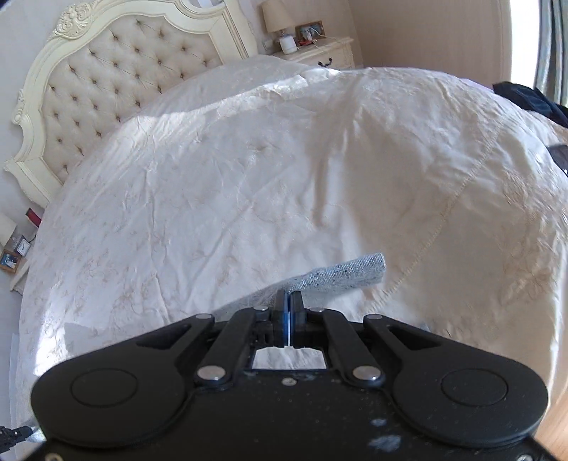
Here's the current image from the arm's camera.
How far back from the lens is pixel (233, 408)?
Answer:
Approximately 4.5 centimetres.
I'd like to know how much farther pixel (107, 111) is than pixel (191, 121) from where the camera is.
Answer:
Approximately 19.9 centimetres.
is pixel (86, 116) further away than 50 centimetres from cam
Write 1 for yes and 0 for no.
Answer:
1
Kindly provide the distance between pixel (107, 111) and pixel (86, 116).
Answer:
Approximately 15.3 centimetres.
Quick sanity check: pixel (421, 56) more than 88 centimetres out from the camera? Write 1 for yes and 0 for no.
Answer:
1
